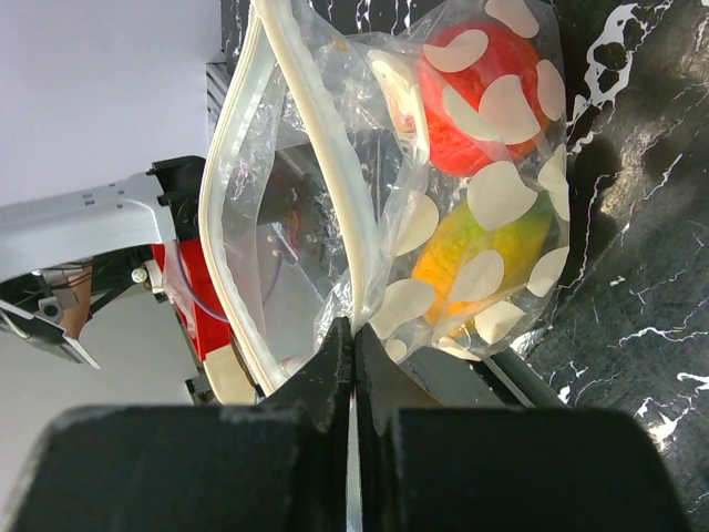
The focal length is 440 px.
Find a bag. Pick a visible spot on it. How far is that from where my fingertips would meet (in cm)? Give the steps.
Where the fingertips would meet: pixel (353, 327), depth ≈ 14.9 cm
Bag: pixel (427, 157), depth ≈ 16.4 cm
Forward = object depth - fingertip depth = 16.4 - 14.9 = 1.5 cm
Right of the fingertips ≈ 2.8 cm
Down from the fingertips ≈ -6.2 cm
Straight-line distance = √(forward² + right² + down²) = √(1.5² + 2.8² + (-6.2)²) = 7.0 cm
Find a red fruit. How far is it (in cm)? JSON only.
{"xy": [511, 54], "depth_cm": 19.1}
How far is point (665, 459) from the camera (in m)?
0.231
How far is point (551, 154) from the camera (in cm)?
19.5
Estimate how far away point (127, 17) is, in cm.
59.1
